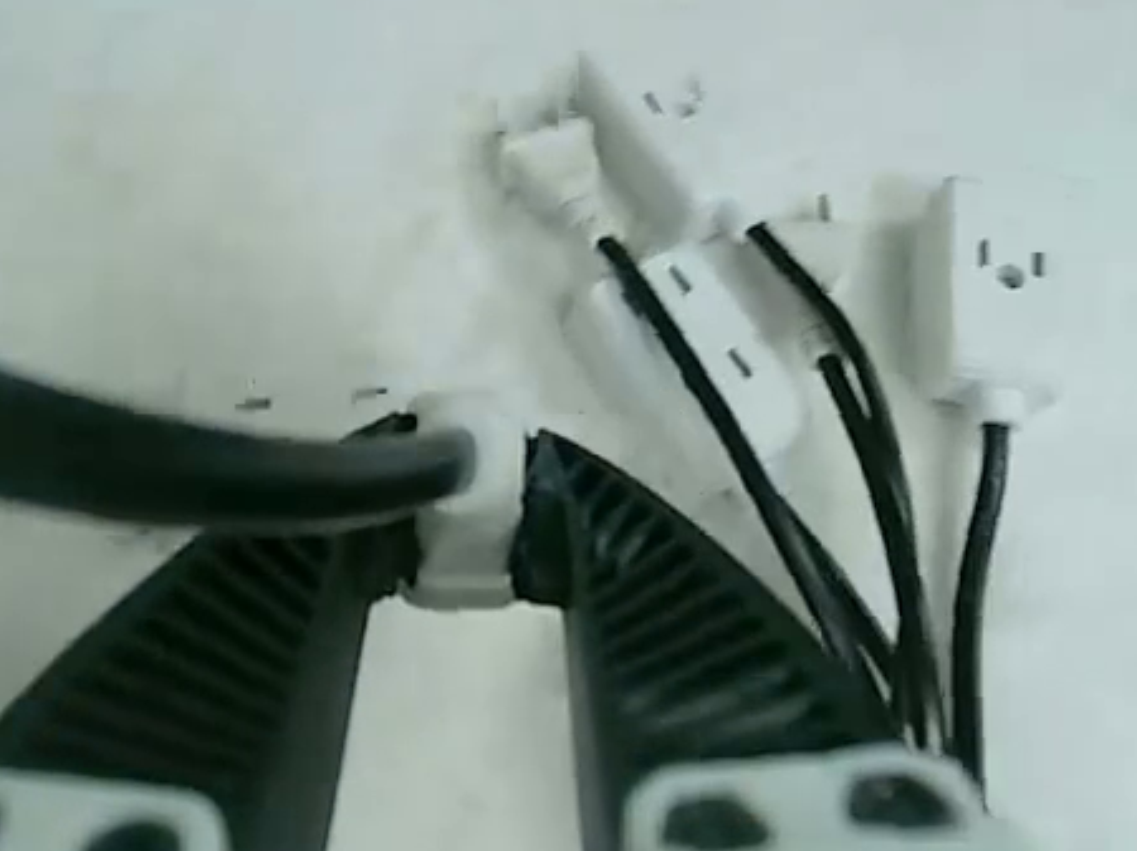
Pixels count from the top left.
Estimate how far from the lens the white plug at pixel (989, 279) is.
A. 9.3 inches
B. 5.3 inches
A
